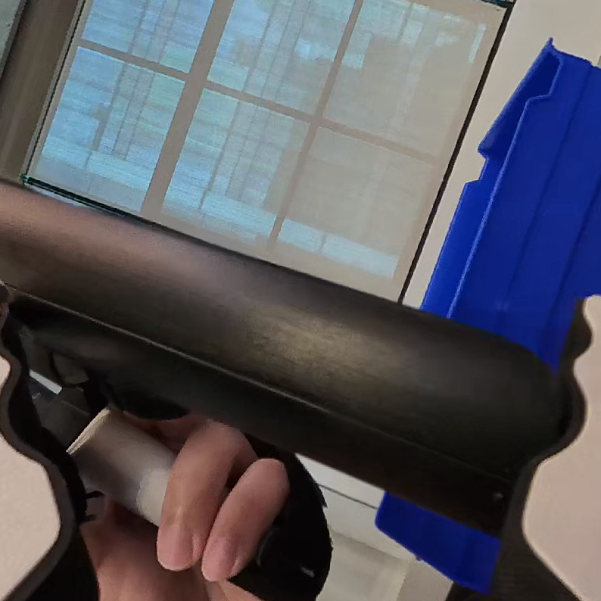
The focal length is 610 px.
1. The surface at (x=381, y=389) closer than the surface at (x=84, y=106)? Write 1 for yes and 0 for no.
1
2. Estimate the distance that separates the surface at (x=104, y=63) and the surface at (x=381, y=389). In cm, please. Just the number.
343.9
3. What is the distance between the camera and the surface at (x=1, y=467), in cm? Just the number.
8.0
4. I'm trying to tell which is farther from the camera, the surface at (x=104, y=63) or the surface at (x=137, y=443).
surface at (x=104, y=63)
